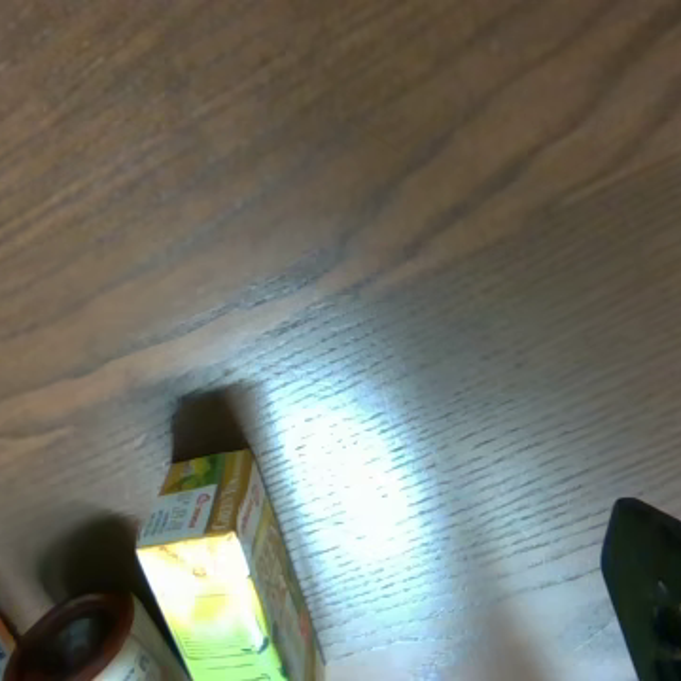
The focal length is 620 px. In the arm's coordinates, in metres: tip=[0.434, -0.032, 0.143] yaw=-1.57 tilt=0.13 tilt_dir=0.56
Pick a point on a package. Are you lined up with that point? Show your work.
Package: at (212, 547)
Spot straight below the gripper: (308, 305)
Gap right in the image ≈ -0.031 m
Gap up in the image ≈ -0.075 m
Image right, in the arm's axes = (cos(yaw), sin(yaw)) = (cos(-1.57), sin(-1.57)) = (0.001, -1.000)
Image up, in the arm's axes = (-sin(yaw), cos(yaw)) = (1.000, 0.001)
Move = gap right × image right + gap up × image up = -0.031 × (0.001, -1.000) + (-0.075) × (1.000, 0.001) = (-0.075, 0.031) m
Target = tip + move = (0.434, -0.032) + (-0.075, 0.031) = (0.359, -0.001) m
Length of the move = √((-0.075)² + 0.031²) = 0.081 m
Lined up (within 0.02 m)? 0.081 ≥ 0.02, so no
